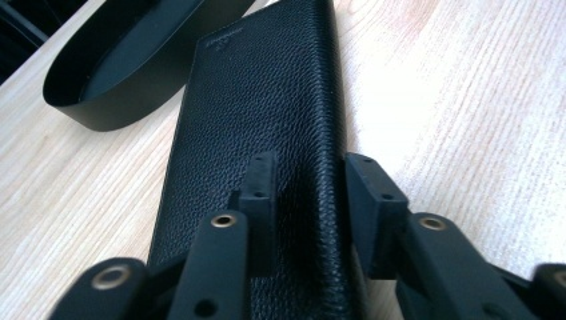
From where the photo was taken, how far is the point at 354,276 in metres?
0.08

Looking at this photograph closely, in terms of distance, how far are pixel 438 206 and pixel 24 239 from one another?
0.25m

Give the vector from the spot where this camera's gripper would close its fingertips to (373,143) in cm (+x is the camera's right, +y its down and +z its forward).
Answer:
(3.0, -1.5, 1.4)

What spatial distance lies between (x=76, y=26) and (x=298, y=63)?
1.345ft

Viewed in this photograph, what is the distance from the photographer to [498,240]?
0.09 meters

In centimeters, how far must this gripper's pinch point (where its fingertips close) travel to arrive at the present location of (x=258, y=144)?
2.7

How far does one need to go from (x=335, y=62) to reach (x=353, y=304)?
10.7 centimetres

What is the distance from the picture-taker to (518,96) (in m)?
0.11

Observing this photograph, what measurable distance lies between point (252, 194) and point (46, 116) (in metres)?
0.31

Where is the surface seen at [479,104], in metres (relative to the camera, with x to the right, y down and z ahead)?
(0.080, -0.023, 0.117)

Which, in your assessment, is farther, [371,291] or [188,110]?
[188,110]

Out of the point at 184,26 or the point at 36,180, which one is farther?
the point at 36,180

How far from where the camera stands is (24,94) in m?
0.34

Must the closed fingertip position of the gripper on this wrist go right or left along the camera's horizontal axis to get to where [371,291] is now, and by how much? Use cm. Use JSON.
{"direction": "right", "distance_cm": 1.7}

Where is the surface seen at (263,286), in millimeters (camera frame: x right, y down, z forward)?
(-6, 39, 89)

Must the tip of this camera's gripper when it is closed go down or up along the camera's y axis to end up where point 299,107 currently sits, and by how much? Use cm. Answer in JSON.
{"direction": "up", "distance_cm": 3.0}

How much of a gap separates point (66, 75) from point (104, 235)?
178 millimetres

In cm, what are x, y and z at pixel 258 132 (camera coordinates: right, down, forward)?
(-1.1, -1.2, 13.0)

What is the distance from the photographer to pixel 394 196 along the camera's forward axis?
72 mm

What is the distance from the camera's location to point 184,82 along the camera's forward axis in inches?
8.32

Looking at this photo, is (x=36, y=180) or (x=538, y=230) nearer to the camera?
(x=538, y=230)

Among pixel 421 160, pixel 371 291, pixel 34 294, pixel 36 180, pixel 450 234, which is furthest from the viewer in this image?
pixel 36 180

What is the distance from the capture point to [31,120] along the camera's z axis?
0.29 metres

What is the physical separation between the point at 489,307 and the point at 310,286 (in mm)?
46

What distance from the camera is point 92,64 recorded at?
0.930 feet

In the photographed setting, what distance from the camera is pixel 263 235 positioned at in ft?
0.24

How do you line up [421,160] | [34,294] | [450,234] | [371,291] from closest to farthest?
[450,234] < [371,291] < [421,160] < [34,294]
